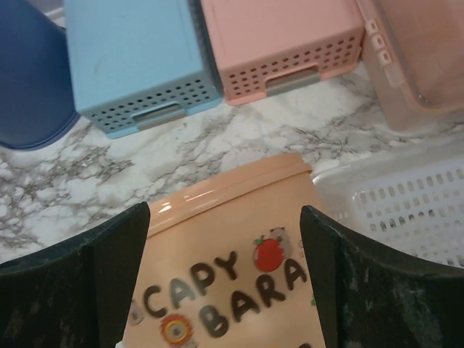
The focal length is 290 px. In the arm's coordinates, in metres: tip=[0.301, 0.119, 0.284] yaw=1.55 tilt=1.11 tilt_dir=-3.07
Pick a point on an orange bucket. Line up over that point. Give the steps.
Orange bucket: pixel (225, 280)
Spot straight below the gripper: (237, 219)
Error right in the picture ~ -0.010 m
Error up in the picture ~ -0.039 m
Picture right, in the arm's axes = (cos(yaw), sin(yaw)) = (cos(1.55), sin(1.55)) = (0.021, 1.000)
Picture up, in the arm's axes = (-sin(yaw), cos(yaw)) = (-1.000, 0.021)
Move = error right * picture right + error up * picture up = -0.010 * (0.021, 1.000) + (-0.039) * (-1.000, 0.021) = (0.039, -0.011) m
New position = tip + move = (0.301, 0.119) + (0.039, -0.011) = (0.340, 0.108) m
Distance to move = sqrt(0.039**2 + (-0.011)**2) = 0.041 m
Already lined up (within 0.02 m)? 0.041 >= 0.02, so no
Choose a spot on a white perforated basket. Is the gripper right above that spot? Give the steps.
White perforated basket: pixel (400, 197)
Spot straight below the gripper: (237, 219)
Error right in the picture ~ 0.144 m
Error up in the picture ~ 0.028 m
Picture right, in the arm's axes = (cos(yaw), sin(yaw)) = (cos(1.55), sin(1.55)) = (0.021, 1.000)
Picture up, in the arm's axes = (-sin(yaw), cos(yaw)) = (-1.000, 0.021)
Move = error right * picture right + error up * picture up = 0.144 * (0.021, 1.000) + 0.028 * (-1.000, 0.021) = (-0.025, 0.145) m
New position = tip + move = (0.301, 0.119) + (-0.025, 0.145) = (0.276, 0.264) m
Distance to move = sqrt((-0.025)**2 + 0.145**2) = 0.147 m
Lined up (within 0.02 m)? 0.147 >= 0.02, so no
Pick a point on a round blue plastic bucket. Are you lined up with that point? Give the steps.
Round blue plastic bucket: pixel (38, 114)
Spot straight below the gripper: (237, 219)
Error right in the picture ~ -0.347 m
Error up in the picture ~ 0.185 m
Picture right, in the arm's axes = (cos(yaw), sin(yaw)) = (cos(1.55), sin(1.55)) = (0.021, 1.000)
Picture up, in the arm's axes = (-sin(yaw), cos(yaw)) = (-1.000, 0.021)
Move = error right * picture right + error up * picture up = -0.347 * (0.021, 1.000) + 0.185 * (-1.000, 0.021) = (-0.192, -0.343) m
New position = tip + move = (0.301, 0.119) + (-0.192, -0.343) = (0.109, -0.224) m
Distance to move = sqrt((-0.192)**2 + (-0.343)**2) = 0.393 m
Lined up (within 0.02 m)? 0.393 >= 0.02, so no
